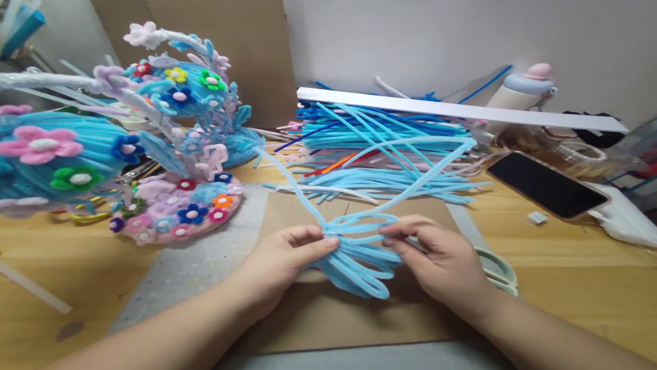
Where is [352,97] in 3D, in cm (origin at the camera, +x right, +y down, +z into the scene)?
(5.0, -24.6, 44.3)

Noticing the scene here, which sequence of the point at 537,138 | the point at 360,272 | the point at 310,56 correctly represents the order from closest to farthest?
1. the point at 360,272
2. the point at 310,56
3. the point at 537,138

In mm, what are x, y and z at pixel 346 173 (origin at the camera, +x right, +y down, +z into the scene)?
(32, -30, 403)

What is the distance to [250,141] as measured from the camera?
0.438 m

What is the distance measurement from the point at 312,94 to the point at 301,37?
0.453 feet

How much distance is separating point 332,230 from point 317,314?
0.123 meters

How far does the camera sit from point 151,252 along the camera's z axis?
1.040ft

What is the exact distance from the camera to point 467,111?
1.430ft

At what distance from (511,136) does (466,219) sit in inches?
14.84

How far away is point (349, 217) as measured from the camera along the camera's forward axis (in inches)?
10.48

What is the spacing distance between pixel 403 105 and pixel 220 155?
0.369 meters

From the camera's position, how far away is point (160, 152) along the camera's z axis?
31.1 centimetres

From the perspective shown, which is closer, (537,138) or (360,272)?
(360,272)

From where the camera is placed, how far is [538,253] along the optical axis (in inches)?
13.95

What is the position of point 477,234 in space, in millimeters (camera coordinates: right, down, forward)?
(226, 97, 365)

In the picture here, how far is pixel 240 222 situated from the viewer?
351 mm

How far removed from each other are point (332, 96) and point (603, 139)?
54.9cm

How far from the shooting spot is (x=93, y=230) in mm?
336

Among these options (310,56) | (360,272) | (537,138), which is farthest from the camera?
(537,138)

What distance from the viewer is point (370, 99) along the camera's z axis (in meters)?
0.444

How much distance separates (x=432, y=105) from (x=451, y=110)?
0.039m

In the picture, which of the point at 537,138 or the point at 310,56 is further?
the point at 537,138
